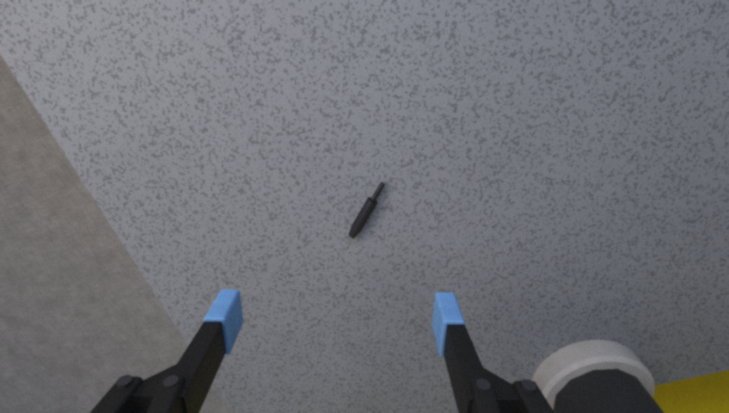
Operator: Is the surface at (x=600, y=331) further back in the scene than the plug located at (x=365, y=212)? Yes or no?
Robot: Yes
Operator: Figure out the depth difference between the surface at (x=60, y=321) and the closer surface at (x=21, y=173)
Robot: 24 cm
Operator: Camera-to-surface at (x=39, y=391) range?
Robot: 164 cm
